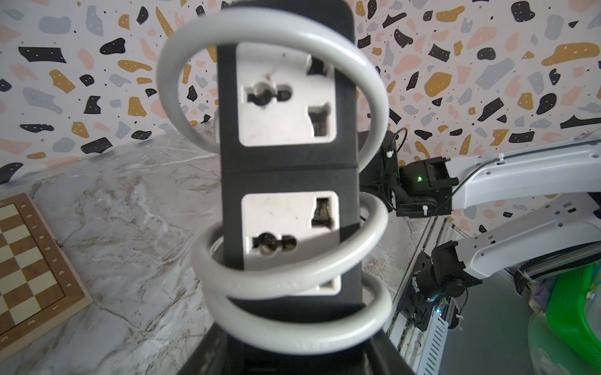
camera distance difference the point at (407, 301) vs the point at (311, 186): 0.430 m
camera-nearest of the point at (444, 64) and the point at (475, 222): the point at (444, 64)
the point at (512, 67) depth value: 0.496 m
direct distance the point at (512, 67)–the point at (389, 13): 0.327 m
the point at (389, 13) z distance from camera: 0.590 m
